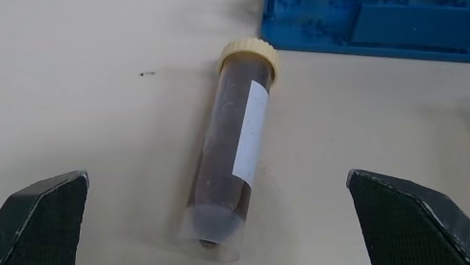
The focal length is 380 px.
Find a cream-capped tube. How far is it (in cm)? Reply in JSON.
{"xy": [218, 199], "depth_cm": 16.1}
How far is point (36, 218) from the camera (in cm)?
7.1
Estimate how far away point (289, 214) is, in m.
0.17
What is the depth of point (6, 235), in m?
0.07
